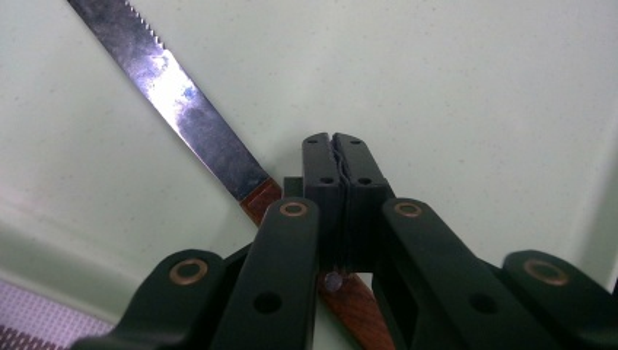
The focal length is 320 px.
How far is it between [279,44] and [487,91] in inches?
3.33

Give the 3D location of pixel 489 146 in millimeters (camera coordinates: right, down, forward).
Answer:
(71, -11, 124)

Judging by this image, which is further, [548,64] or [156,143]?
[548,64]

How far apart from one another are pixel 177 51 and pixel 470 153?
11.3cm

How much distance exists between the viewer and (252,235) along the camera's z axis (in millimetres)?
104

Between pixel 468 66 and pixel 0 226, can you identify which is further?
pixel 468 66

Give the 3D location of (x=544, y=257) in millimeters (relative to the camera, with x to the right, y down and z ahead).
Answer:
(47, 16, 62)

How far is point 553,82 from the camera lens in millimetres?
133

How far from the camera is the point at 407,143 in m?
0.118

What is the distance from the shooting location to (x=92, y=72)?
0.324 feet

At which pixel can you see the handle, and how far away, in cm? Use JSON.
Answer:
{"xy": [354, 301], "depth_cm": 9.7}

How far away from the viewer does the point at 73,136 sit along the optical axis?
96 millimetres

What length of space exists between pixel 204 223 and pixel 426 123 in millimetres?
88

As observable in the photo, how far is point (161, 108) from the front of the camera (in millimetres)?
102

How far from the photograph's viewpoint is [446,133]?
12.1 cm

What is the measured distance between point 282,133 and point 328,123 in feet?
0.056

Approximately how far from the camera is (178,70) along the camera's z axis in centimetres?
10.4

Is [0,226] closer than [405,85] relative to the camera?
Yes
